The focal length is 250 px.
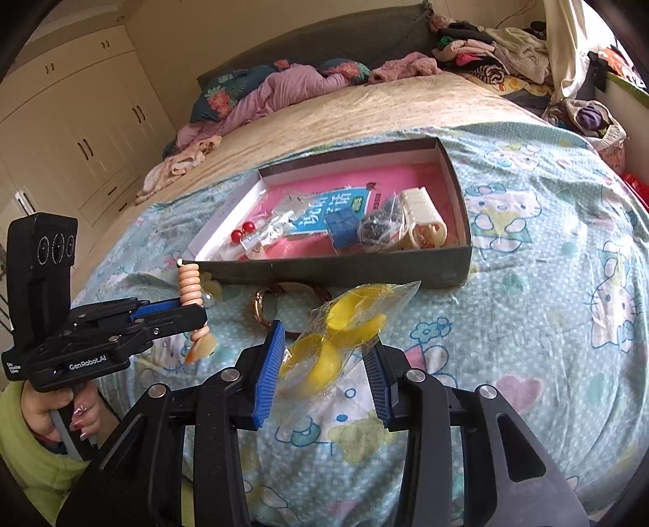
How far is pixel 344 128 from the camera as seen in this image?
561mm

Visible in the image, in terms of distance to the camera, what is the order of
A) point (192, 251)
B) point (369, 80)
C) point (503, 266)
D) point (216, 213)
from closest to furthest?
1. point (503, 266)
2. point (192, 251)
3. point (216, 213)
4. point (369, 80)

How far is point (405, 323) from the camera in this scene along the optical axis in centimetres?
17.5

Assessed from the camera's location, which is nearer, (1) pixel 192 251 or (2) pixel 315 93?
(1) pixel 192 251

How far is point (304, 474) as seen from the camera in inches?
4.72

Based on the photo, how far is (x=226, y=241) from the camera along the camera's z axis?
1.097ft

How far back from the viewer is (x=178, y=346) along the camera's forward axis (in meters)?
0.23

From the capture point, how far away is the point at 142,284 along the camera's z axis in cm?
33.4

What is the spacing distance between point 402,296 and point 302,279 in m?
0.12

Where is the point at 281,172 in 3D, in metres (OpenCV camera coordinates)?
(-0.069, -0.159, 0.398)

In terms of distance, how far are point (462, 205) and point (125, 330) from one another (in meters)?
0.26

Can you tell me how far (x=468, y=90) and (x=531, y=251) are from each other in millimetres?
834

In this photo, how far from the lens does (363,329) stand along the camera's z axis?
10.5 cm

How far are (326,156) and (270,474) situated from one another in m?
0.39

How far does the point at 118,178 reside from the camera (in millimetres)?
1693

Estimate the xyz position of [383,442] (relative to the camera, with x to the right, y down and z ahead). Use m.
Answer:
(0.036, 0.105, 0.118)

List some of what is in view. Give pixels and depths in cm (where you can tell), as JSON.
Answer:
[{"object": "pink floor", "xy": [291, 249], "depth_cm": 26.9}, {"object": "gold ring", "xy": [264, 306]}, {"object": "cream clip", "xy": [422, 221], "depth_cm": 16.5}, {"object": "blue cube", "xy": [342, 228], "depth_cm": 22.0}]

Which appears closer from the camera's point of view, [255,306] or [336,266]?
[336,266]
